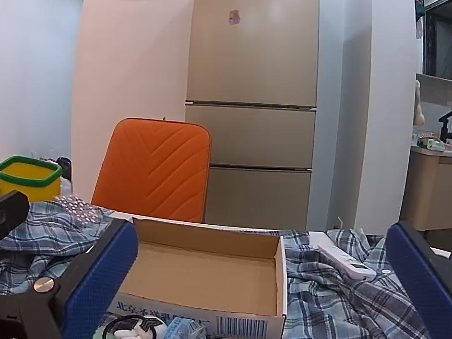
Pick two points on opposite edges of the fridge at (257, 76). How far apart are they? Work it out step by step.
Actual size ≈ 51.6 cm
Edges: (188, 72), (316, 80)
Apparent size = √((316 - 188)² + (80 - 72)²) = 128 px
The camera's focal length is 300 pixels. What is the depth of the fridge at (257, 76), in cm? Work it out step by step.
Depth = focal length · actual size / apparent size = 300 · 51.6 / 128 = 120.9 cm
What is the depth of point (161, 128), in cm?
77.0
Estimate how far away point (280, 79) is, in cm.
114.9
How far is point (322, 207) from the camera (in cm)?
176.8
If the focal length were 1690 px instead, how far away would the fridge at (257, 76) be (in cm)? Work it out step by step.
Depth = focal length · actual size / apparent size = 1690 · 51.6 / 128 = 681.3 cm
